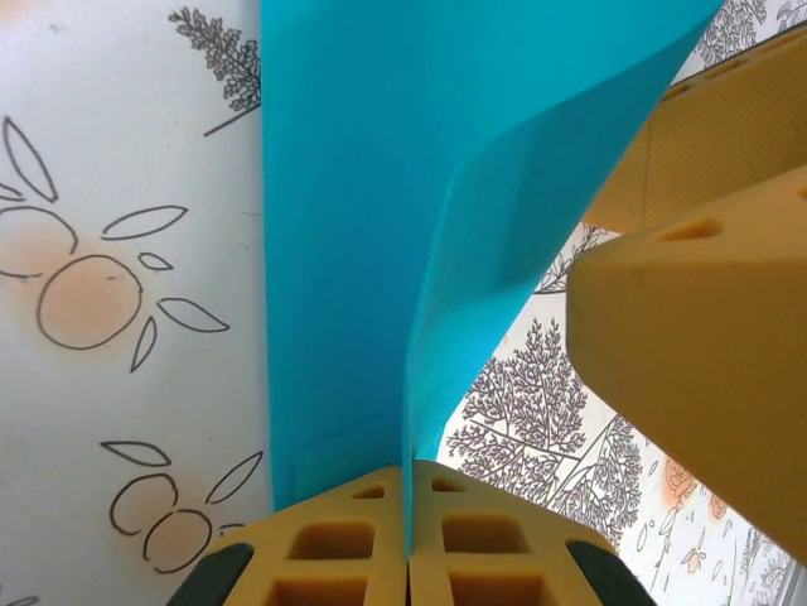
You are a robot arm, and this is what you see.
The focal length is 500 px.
### How much more must the gripper move forward for its fingers to be level with the blue paper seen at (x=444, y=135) in centimetres? A rough figure will do.
3

### am I lined up on the blue paper to within 3 cm
no

